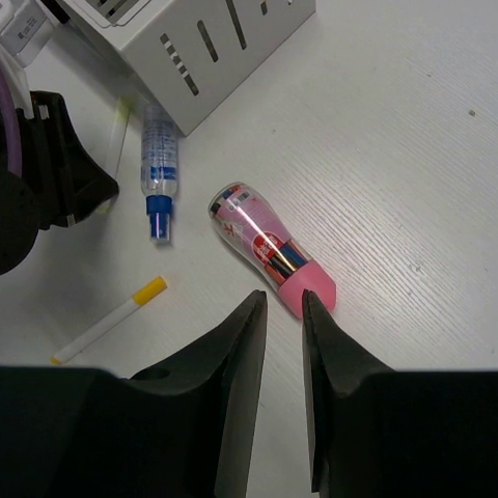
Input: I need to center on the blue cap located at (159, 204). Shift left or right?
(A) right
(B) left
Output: B
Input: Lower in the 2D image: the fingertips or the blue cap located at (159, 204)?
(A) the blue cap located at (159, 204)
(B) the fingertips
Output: B
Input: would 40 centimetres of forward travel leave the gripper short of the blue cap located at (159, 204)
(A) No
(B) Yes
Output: A
